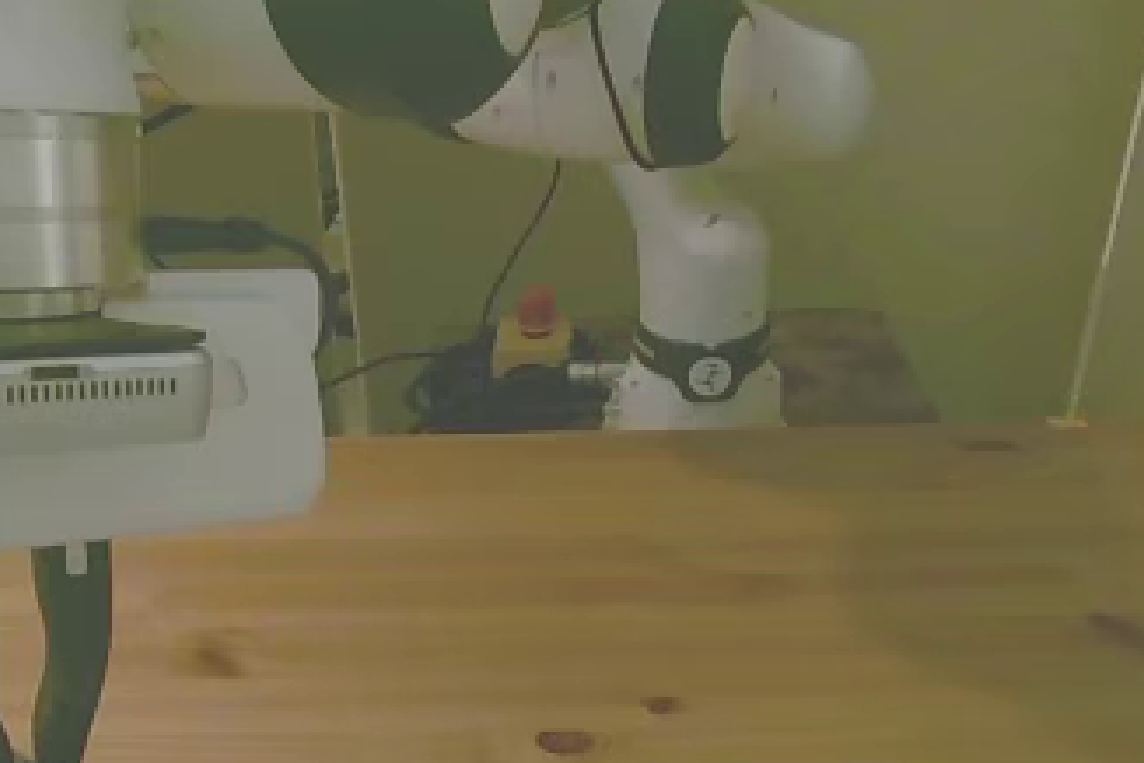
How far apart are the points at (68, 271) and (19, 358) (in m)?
0.038
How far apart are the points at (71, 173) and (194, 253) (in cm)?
6.5
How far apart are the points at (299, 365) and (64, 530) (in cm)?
8.9
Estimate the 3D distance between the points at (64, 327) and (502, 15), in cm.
15.3
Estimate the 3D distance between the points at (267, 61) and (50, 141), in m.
0.078
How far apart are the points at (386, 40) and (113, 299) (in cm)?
10.8
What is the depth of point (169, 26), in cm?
40.4
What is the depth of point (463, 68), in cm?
39.4
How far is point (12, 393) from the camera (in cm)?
39.1
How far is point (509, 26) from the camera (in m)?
0.395
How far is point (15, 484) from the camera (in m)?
0.395
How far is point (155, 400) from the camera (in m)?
0.411
